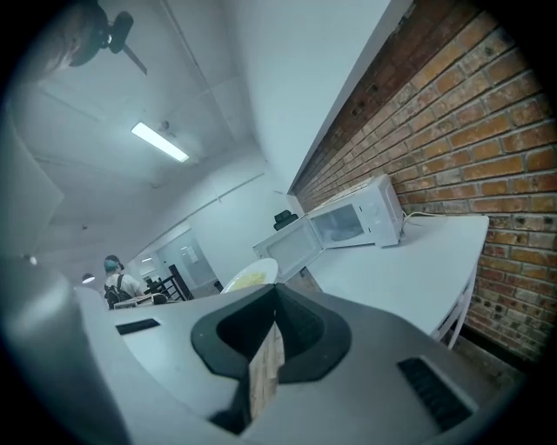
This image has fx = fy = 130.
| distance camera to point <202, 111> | 159.5 cm |
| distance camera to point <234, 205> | 295.5 cm |
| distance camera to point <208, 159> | 289.3 cm |
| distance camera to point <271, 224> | 299.0 cm |
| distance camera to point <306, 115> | 72.2 cm |
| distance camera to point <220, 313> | 6.0 cm |
